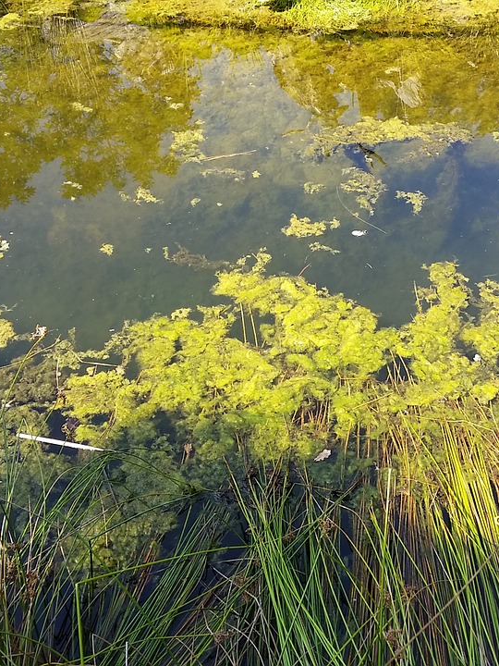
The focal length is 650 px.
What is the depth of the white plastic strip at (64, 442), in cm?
221.7
